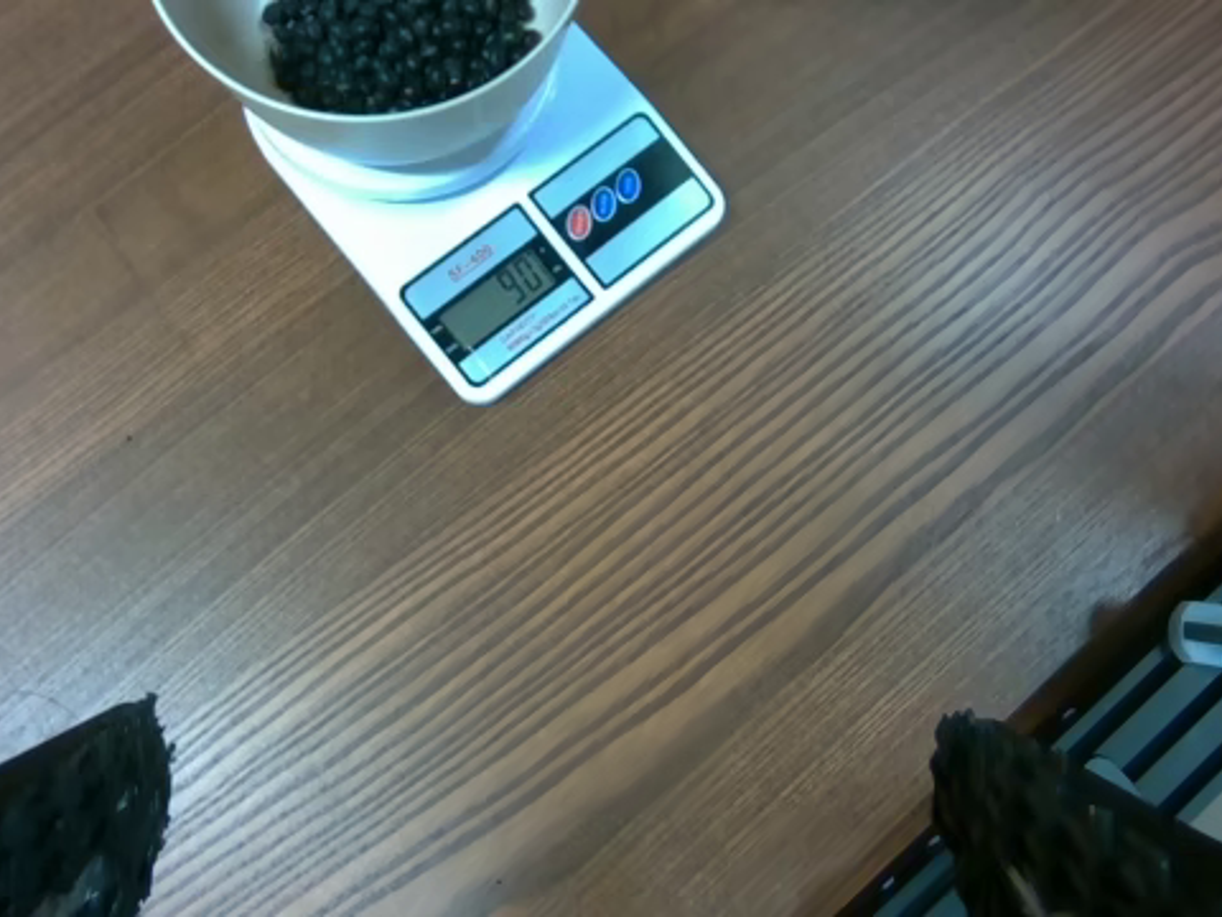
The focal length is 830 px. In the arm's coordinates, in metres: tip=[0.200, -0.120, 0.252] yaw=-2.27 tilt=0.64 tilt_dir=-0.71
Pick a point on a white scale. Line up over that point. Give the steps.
White scale: pixel (650, 235)
Where the gripper would land: (563, 650)
Gap right in the image ≈ 0.037 m
Gap up in the image ≈ 0.183 m
Image right, in the arm's axes = (cos(yaw), sin(yaw)) = (cos(-2.27), sin(-2.27)) = (-0.644, -0.765)
Image up, in the arm's axes = (-sin(yaw), cos(yaw)) = (0.765, -0.644)
Move = gap right · image right + gap up · image up = 0.037 · (-0.644, -0.765) + 0.183 · (0.765, -0.644) = (0.116, -0.146) m
New position = tip + move = (0.200, -0.120) + (0.116, -0.146) = (0.316, -0.266) m
Distance to move = √(0.116² + (-0.146)²) = 0.186 m
Lined up already (within 0.02 m)? 0.186 ≥ 0.02, so no
